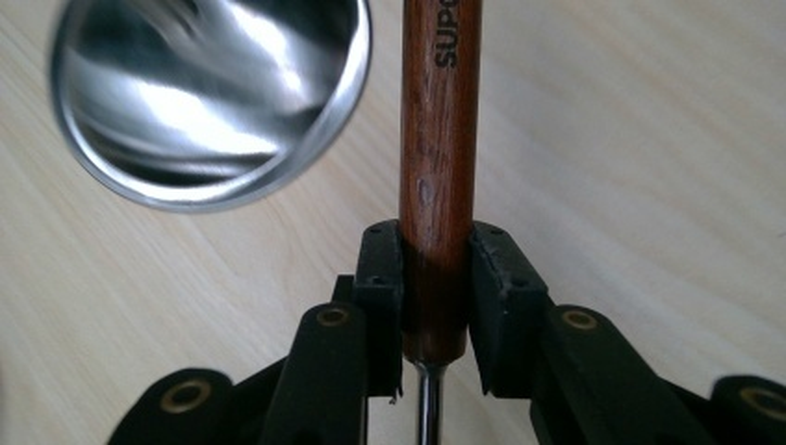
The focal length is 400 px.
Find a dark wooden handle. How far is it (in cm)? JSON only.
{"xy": [440, 21], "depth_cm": 7.7}
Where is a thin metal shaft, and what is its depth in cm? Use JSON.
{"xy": [432, 371], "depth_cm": 9.0}
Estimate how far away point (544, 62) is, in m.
0.17
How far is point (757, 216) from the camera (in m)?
0.15
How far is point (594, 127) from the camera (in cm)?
15.9
